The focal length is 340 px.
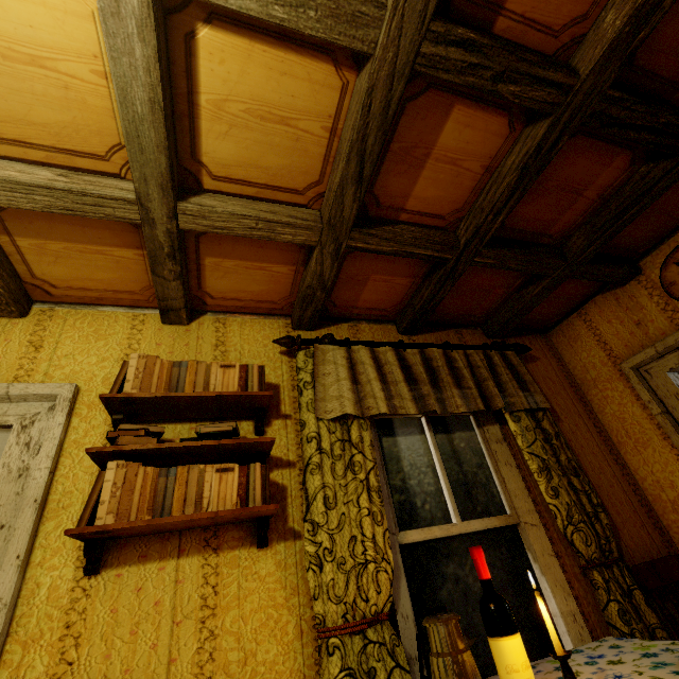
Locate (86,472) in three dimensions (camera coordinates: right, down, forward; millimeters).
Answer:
(-1187, 625, 1593)

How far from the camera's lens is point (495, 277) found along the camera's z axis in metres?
2.48

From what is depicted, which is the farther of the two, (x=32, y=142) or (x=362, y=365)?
(x=362, y=365)

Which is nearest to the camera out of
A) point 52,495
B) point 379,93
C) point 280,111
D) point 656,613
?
point 379,93

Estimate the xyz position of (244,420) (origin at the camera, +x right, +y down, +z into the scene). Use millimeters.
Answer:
(-544, 465, 1945)

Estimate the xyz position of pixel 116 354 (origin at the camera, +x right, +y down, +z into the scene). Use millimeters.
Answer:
(-1285, 89, 1953)

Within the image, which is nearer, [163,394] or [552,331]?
[163,394]

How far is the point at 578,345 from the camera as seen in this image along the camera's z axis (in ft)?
9.71

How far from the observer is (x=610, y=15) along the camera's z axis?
1.25 metres

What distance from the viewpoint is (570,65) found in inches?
54.8

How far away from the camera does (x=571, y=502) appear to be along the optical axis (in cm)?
205

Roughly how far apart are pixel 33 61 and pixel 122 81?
32 centimetres

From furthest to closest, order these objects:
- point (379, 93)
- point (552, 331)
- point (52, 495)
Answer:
point (552, 331), point (52, 495), point (379, 93)

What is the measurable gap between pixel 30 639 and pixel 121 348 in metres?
1.29

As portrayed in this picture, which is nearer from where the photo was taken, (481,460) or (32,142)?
(32,142)

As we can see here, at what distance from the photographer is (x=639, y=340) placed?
99.7 inches

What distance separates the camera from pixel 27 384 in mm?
1687

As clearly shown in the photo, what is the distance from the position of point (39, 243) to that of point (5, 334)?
0.57 metres

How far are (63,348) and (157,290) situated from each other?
2.00ft

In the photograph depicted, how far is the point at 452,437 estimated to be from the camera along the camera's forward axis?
92.4 inches

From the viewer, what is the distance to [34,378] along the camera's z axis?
5.78 ft

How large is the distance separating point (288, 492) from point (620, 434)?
102 inches

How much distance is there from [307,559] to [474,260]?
6.20 feet
